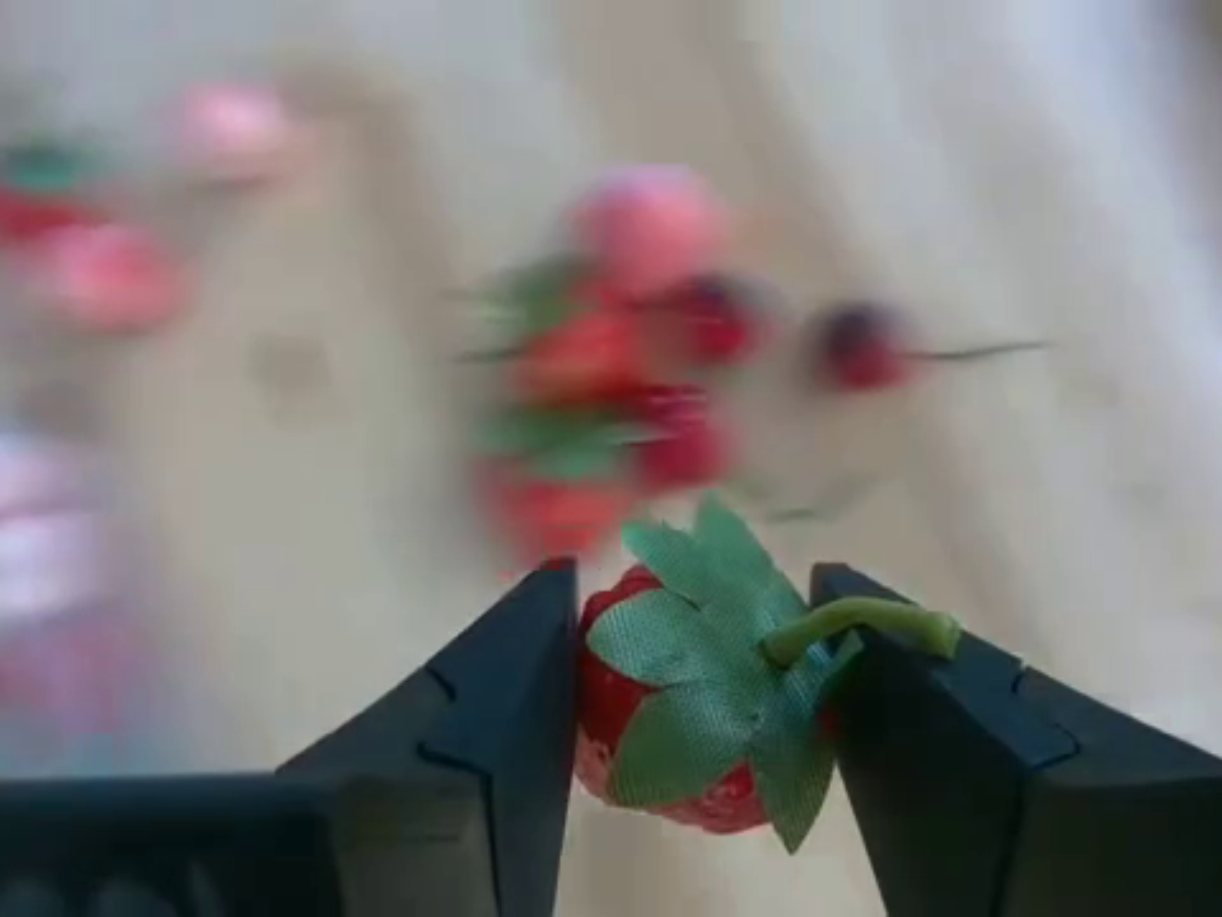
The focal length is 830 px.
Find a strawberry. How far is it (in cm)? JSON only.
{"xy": [711, 666], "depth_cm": 9.0}
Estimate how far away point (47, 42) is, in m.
0.24
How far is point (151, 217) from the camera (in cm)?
22.6
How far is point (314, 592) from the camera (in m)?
0.20
